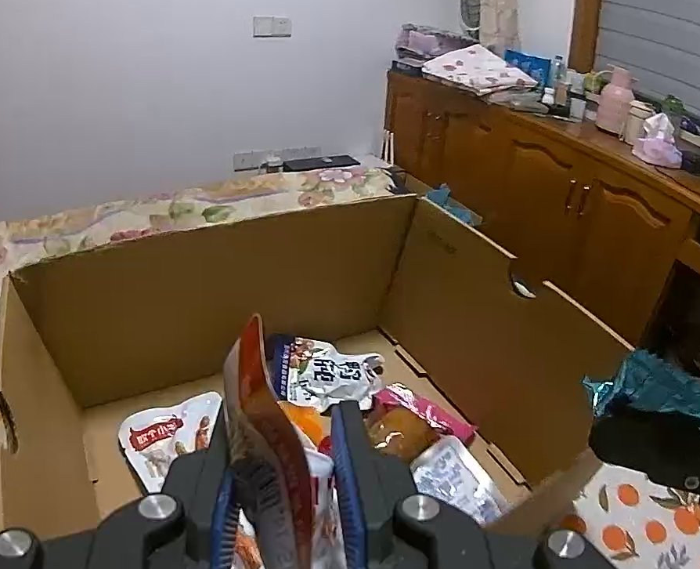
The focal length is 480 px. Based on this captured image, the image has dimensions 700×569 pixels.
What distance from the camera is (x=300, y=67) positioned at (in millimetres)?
1959

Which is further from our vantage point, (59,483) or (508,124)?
(508,124)

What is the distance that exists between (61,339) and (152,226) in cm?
89.3

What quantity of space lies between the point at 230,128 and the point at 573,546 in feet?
6.86

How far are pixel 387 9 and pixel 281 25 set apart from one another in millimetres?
531

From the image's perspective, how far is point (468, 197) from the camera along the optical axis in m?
1.92

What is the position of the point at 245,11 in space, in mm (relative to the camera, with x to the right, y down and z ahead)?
(-397, -1117, 1707)

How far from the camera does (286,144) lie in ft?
6.98

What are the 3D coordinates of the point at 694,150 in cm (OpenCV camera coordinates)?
(119.7, -45.1, 129.7)

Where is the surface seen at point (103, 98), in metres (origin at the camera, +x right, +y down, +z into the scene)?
(-0.944, -0.739, 1.606)

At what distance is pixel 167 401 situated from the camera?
32.8cm

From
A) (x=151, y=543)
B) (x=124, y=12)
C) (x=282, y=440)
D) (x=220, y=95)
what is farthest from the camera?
(x=220, y=95)

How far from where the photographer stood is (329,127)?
2.19 metres

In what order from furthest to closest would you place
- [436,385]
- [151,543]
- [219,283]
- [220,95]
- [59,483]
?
1. [220,95]
2. [436,385]
3. [219,283]
4. [59,483]
5. [151,543]

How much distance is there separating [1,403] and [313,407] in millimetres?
212

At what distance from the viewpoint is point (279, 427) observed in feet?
0.30

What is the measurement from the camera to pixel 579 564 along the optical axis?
64mm

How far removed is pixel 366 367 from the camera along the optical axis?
1.177 ft

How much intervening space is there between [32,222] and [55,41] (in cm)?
85.5

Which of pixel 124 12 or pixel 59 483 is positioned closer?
pixel 59 483

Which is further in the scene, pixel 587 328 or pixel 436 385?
pixel 436 385

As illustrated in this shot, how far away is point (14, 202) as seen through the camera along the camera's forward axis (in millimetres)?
1608

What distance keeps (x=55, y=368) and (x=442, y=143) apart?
1.91 m
